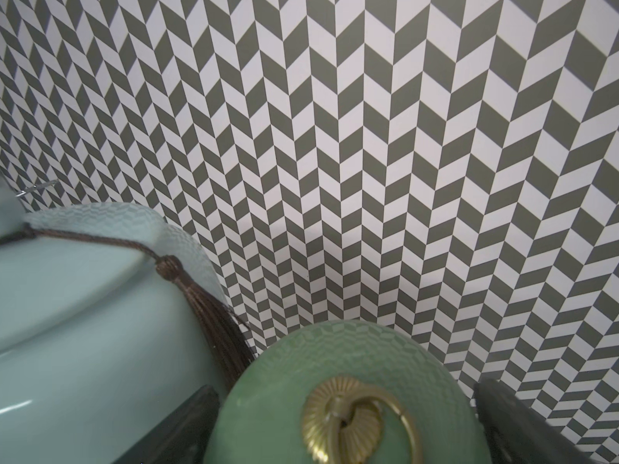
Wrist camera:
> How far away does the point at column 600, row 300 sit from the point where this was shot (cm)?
22.9 centimetres
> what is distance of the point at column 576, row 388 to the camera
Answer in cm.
27.7 centimetres
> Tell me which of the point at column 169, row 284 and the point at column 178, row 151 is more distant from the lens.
The point at column 178, row 151
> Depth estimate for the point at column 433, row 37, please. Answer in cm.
19.3 centimetres
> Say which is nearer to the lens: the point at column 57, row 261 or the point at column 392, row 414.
The point at column 392, row 414
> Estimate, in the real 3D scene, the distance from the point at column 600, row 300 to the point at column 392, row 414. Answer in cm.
31.3 centimetres
